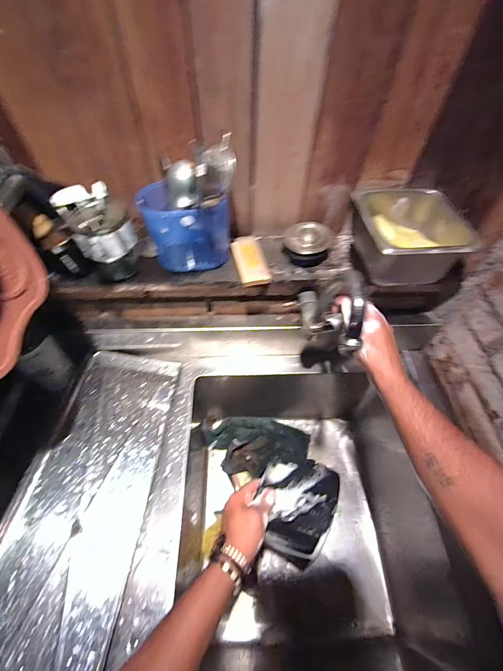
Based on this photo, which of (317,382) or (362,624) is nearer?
(362,624)

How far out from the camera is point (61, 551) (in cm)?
45.0

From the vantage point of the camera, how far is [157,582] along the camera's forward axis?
46.4 centimetres

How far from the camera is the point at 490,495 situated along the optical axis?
11.07 inches

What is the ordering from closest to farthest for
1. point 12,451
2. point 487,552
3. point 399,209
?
point 487,552 → point 399,209 → point 12,451

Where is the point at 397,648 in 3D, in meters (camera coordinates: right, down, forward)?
(0.310, 0.665, 0.626)

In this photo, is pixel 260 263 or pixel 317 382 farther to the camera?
pixel 317 382

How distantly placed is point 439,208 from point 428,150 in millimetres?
118

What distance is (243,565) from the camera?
392 millimetres

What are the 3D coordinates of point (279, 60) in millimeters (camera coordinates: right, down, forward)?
(36, -355, 381)

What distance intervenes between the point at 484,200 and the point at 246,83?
1.357ft

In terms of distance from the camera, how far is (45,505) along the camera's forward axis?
1.576 feet

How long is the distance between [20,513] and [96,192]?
50.5cm

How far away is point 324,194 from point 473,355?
41.4cm

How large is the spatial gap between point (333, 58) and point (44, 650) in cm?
86.8

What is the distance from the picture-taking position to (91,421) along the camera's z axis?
567 mm

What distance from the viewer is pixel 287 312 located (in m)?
0.63

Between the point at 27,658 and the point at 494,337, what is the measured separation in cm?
84.1

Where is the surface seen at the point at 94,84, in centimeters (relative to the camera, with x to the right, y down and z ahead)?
(-21.6, -34.4, 40.4)

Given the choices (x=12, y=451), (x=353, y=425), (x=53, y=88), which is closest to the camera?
(x=53, y=88)

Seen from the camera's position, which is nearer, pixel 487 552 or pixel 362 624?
pixel 487 552

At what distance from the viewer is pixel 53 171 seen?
0.48m

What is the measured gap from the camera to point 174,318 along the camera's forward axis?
634mm
